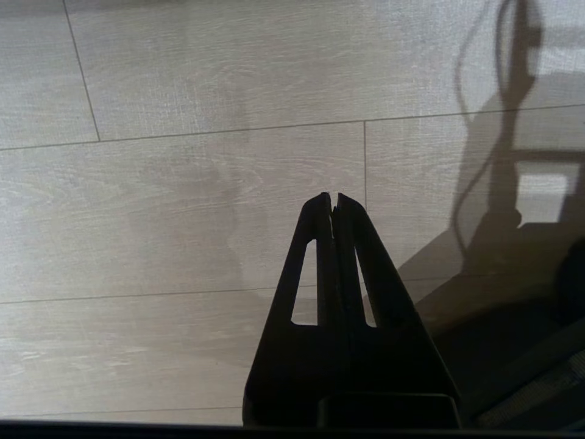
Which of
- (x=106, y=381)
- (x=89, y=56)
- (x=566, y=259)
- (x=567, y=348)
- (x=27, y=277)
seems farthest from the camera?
(x=106, y=381)

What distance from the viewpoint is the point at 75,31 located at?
39.2 cm

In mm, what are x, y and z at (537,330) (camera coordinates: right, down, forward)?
(292, 131, 464)

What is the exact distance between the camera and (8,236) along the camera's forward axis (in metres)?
0.481

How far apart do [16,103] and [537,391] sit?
0.551m

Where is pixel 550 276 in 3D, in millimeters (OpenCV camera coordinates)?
(314, 69, 474)

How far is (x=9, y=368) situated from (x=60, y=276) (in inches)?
7.25

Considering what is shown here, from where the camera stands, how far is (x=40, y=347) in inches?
21.29

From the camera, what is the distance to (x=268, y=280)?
49.1 cm

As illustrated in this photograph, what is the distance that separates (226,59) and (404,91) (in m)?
0.182

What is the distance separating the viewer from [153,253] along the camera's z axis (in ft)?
1.581

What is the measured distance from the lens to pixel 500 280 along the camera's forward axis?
0.479 meters

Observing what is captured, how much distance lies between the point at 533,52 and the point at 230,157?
32.2cm

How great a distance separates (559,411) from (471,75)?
304mm

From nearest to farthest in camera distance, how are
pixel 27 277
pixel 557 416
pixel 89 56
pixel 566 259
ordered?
1. pixel 557 416
2. pixel 89 56
3. pixel 566 259
4. pixel 27 277

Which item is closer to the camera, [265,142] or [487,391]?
[487,391]

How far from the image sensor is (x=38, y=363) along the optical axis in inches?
21.68

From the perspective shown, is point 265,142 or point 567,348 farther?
point 265,142

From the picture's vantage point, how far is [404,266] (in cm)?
47.6

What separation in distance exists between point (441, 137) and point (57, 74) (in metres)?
0.403

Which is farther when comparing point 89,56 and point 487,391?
point 89,56

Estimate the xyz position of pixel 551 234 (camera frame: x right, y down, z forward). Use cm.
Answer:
(30.2, 1.7, 45.5)

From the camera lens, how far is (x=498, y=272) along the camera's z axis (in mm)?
475
